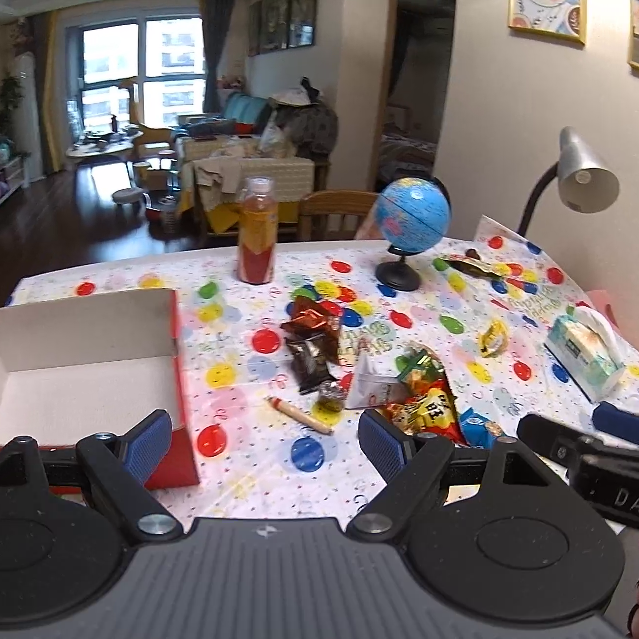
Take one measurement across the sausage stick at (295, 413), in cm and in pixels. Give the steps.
Actual span ≈ 9.1 cm
Edges: (266, 398), (332, 433)
Apparent span = √((332 − 266)² + (433 − 398)²) = 75 px
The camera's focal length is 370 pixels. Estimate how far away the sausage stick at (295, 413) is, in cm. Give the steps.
Depth = focal length × actual span ÷ apparent span = 370 × 9.1 ÷ 75 = 44.9 cm
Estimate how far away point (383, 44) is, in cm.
166.9
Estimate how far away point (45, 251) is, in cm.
229.5
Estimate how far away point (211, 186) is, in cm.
194.7
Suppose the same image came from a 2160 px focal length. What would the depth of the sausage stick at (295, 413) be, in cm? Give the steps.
Depth = focal length × actual span ÷ apparent span = 2160 × 9.1 ÷ 75 = 262.1 cm
